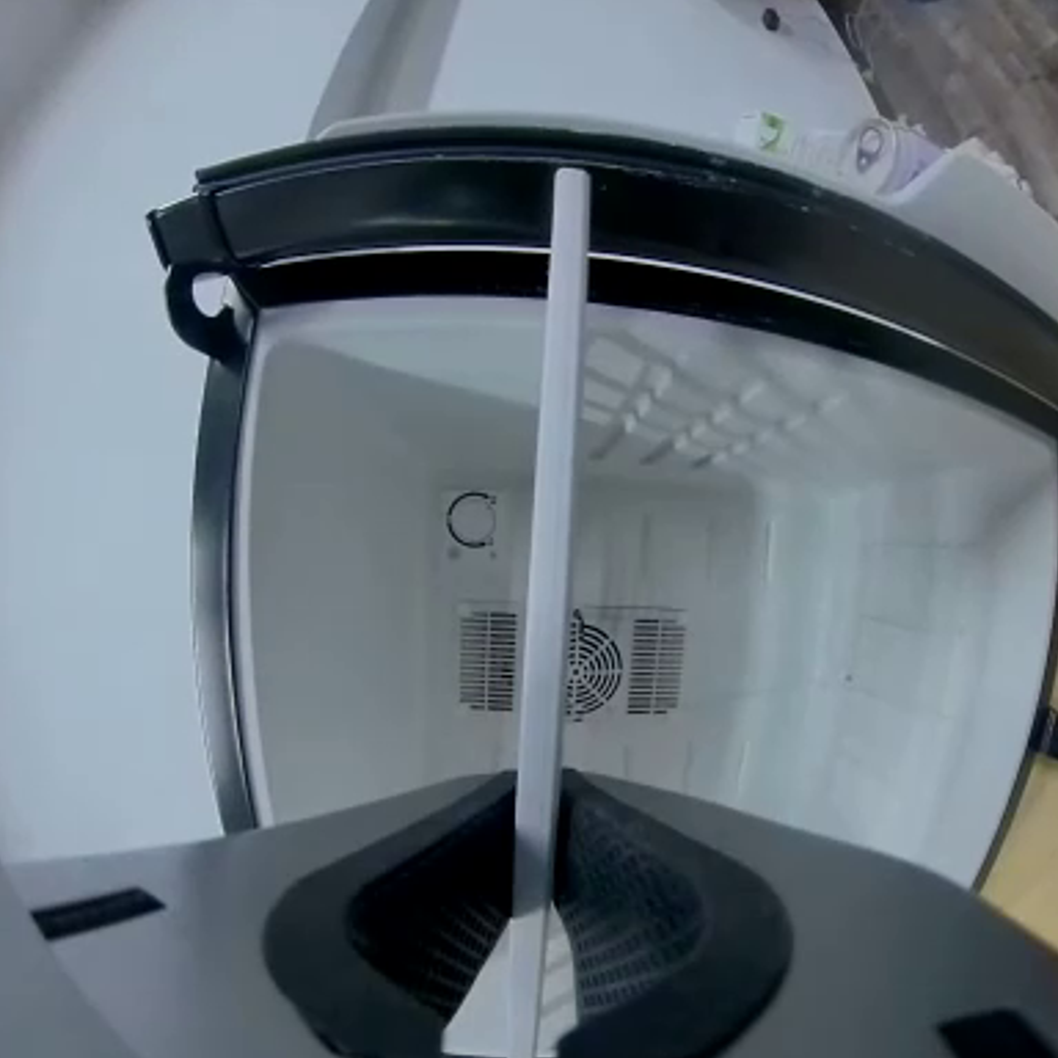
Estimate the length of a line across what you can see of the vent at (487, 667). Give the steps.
Actual span ≈ 9.0 cm
Edges: (487, 610), (487, 712)
Span in the image = 712 - 610 = 102 px
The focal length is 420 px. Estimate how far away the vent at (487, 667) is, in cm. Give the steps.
Depth = focal length × actual span / span in the image = 420 × 9.0 / 102 = 37.1 cm
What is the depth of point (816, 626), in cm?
35.9
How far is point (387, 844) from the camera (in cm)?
6.7
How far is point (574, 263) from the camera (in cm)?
8.7
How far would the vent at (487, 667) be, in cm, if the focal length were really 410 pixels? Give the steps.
Depth = focal length × actual span / span in the image = 410 × 9.0 / 102 = 36.2 cm
